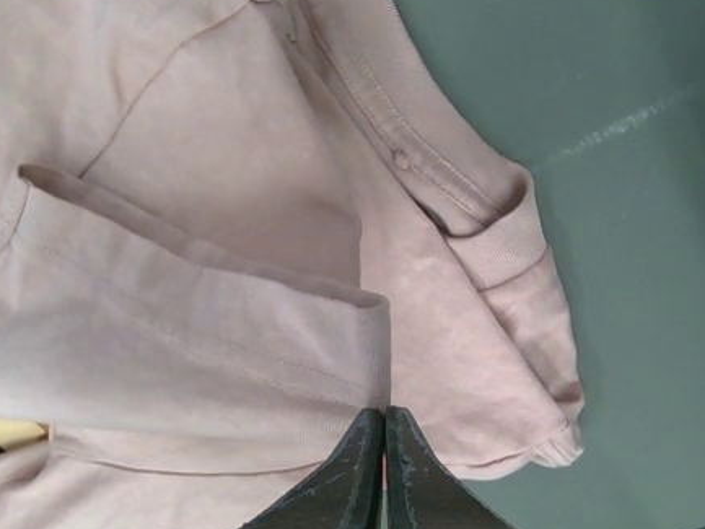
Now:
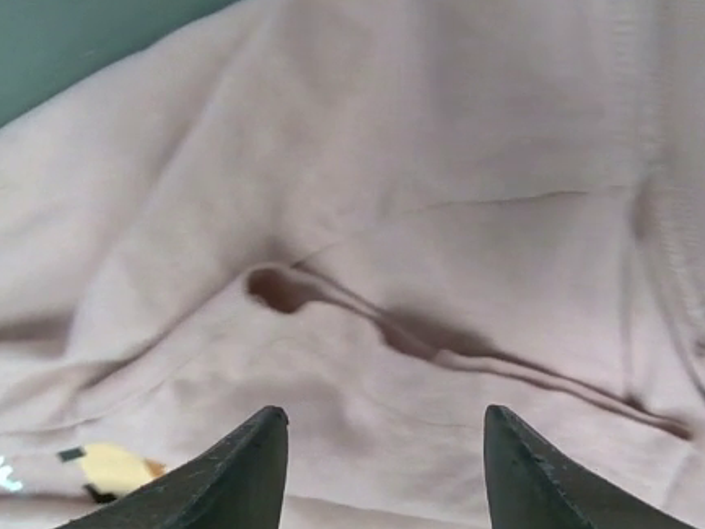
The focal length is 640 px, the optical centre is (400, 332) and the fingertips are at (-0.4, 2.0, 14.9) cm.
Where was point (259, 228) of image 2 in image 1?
[37, 146]
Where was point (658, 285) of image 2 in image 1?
[350, 111]
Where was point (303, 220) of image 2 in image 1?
[71, 133]
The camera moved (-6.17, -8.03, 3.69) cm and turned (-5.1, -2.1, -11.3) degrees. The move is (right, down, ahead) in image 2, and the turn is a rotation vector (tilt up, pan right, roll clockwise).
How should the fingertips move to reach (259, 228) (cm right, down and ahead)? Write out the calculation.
In image 1: (37, 146)
Lens distortion: small
Without the rotation = (37, 146) rotated by (5.1, 2.1, 11.3) degrees = (105, 20)
Shift in y = 20 - 228 = -208 px
Pixels from centre = 20 - 332 = -312 px
Depth = (focal length · move down - pixels from centre · move ahead) / shift = (640 · (-8.03) - (-312) · 3.69) / (-208) = (-5139.2 - (-1151.28)) / (-208) = -3987.92 / (-208) = 19.2 cm
Right of the camera = (x - centre x) · depth / focal length = (259 - 400) · 19.2 / 640 = -4.2 cm
Down from the camera = (y - centre y) · depth / focal length = (228 - 332) · 19.2 / 640 = -3.1 cm
From the fingertips = (right, down, depth) - fingertips = (-4.2, -3.1, 19.2) - (-0.4, 2.0, 14.9) = (-3.8, -5.1, 4.3) cm
Between the fingers? no
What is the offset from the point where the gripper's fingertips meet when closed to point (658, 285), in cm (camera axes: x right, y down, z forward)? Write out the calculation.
In image 1: (350, 111)
Lens distortion: small
Without the rotation = (350, 111) rotated by (5.1, 2.1, 11.3) degrees = (424, 42)
Shift in y = 42 - 285 = -243 px
Pixels from centre = 42 - 332 = -290 px
Depth = (focal length · move down - pixels from centre · move ahead) / shift = (640 · (-8.03) - (-290) · 3.69) / (-243) = (-5139.2 - (-1070.1)) / (-243) = -4069.1 / (-243) = 16.7 cm
Right of the camera = (x - centre x) · depth / focal length = (658 - 400) · 16.7 / 640 = 6.7 cm
Down from the camera = (y - centre y) · depth / focal length = (285 - 332) · 16.7 / 640 = -1.2 cm
From the fingertips = (right, down, depth) - fingertips = (6.7, -1.2, 16.7) - (-0.4, 2.0, 14.9) = (7.1, -3.2, 1.8) cm
Between the fingers? no
